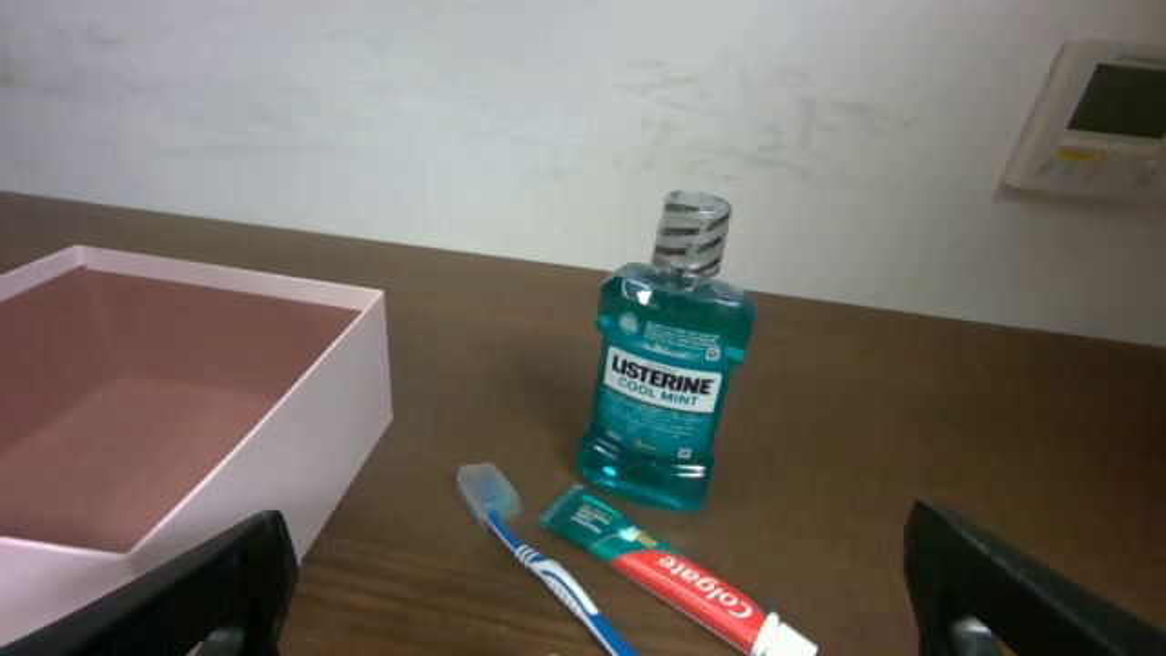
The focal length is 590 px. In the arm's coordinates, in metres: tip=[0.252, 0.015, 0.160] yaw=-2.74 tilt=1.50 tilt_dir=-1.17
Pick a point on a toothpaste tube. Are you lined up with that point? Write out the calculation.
Toothpaste tube: pixel (747, 618)
Where the gripper would land if lowered vertically: below the image
Gap right in the image ≈ 0.089 m
Gap up in the image ≈ 0.100 m
Image right, in the arm's axes = (cos(yaw), sin(yaw)) = (cos(-2.74), sin(-2.74)) = (-0.920, -0.391)
Image up, in the arm's axes = (-sin(yaw), cos(yaw)) = (0.391, -0.920)
Move = gap right × image right + gap up × image up = 0.089 × (-0.920, -0.391) + 0.100 × (0.391, -0.920) = (-0.043, -0.127) m
Target = tip + move = (0.252, 0.015) + (-0.043, -0.127) = (0.209, -0.112) m
Length of the move = √((-0.043)² + (-0.127)²) = 0.134 m
Lined up (within 0.02 m)? 0.134 ≥ 0.02, so no
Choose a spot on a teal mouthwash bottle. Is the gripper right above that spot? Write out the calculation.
Teal mouthwash bottle: pixel (675, 321)
Where the gripper would land if lowered vertically: below the image
Gap right in the image ≈ 0.049 m
Gap up in the image ≈ 0.180 m
Image right, in the arm's axes = (cos(yaw), sin(yaw)) = (cos(-2.74), sin(-2.74)) = (-0.920, -0.391)
Image up, in the arm's axes = (-sin(yaw), cos(yaw)) = (0.391, -0.920)
Move = gap right × image right + gap up × image up = 0.049 × (-0.920, -0.391) + 0.180 × (0.391, -0.920) = (0.025, -0.185) m
Target = tip + move = (0.252, 0.015) + (0.025, -0.185) = (0.277, -0.170) m
Length of the move = √(0.025² + (-0.185)²) = 0.187 m
Lined up (within 0.02 m)? 0.187 ≥ 0.02, so no
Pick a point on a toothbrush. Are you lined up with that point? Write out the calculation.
Toothbrush: pixel (483, 485)
Where the gripper would land if lowered vertically: below the image
Gap right in the image ≈ -0.038 m
Gap up in the image ≈ 0.179 m
Image right, in the arm's axes = (cos(yaw), sin(yaw)) = (cos(-2.74), sin(-2.74)) = (-0.920, -0.391)
Image up, in the arm's axes = (-sin(yaw), cos(yaw)) = (0.391, -0.920)
Move = gap right × image right + gap up × image up = -0.038 × (-0.920, -0.391) + 0.179 × (0.391, -0.920) = (0.105, -0.150) m
Target = tip + move = (0.252, 0.015) + (0.105, -0.150) = (0.357, -0.135) m
Length of the move = √(0.105² + (-0.150)²) = 0.183 m
Lined up (within 0.02 m)? 0.183 ≥ 0.02, so no
